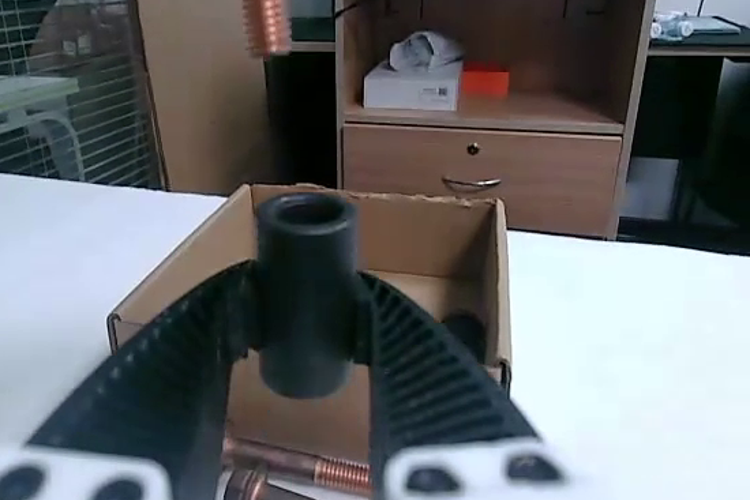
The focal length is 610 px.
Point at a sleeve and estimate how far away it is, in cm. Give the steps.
Location: (306, 288)
Edge pixels: (311, 192), (311, 398)
Size in pixels = 398 − 192 = 206 px
Real size ≈ 4.1 cm
Distance from the camera = focal length × real size / size in pixels = 610 × 4.1 / 206 = 12.1 cm
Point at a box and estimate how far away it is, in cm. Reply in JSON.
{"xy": [437, 241], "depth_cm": 33.1}
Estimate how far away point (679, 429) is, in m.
0.232
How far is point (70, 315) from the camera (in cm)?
32.6
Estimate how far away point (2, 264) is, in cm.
38.2
